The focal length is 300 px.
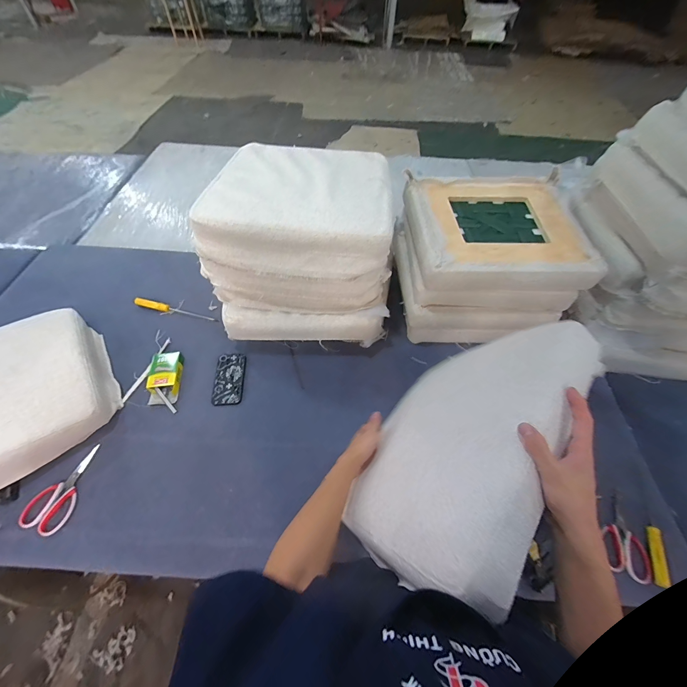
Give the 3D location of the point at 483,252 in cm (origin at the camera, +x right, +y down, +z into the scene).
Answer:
(35.0, -22.7, 75.7)

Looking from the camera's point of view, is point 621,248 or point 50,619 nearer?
point 621,248

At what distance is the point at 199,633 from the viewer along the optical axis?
0.22 m

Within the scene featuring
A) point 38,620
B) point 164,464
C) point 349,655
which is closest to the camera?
point 349,655

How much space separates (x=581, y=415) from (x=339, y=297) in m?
0.58

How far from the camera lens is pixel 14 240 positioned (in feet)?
4.75

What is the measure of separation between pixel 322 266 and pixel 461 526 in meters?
0.58

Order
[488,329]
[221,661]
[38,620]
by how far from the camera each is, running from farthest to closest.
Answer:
[38,620], [488,329], [221,661]

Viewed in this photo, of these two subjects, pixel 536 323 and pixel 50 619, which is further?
pixel 50 619

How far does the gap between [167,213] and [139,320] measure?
37.29 inches

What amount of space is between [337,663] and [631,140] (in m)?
1.21

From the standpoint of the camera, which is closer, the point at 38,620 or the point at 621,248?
the point at 621,248

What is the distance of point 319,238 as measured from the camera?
27.00 inches

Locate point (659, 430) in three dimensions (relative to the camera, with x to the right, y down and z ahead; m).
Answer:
(0.869, 0.239, 0.832)

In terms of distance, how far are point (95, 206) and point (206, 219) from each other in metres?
1.50

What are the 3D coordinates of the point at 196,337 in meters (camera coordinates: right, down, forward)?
(-0.471, -0.018, 0.973)

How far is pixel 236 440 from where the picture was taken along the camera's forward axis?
2.604ft

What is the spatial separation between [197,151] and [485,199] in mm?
1955

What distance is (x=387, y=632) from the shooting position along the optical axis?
7.97 inches

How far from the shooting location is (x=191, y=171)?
189.0 centimetres

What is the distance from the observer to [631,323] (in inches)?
31.92

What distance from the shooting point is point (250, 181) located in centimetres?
77.7

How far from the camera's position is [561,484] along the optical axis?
0.35 m
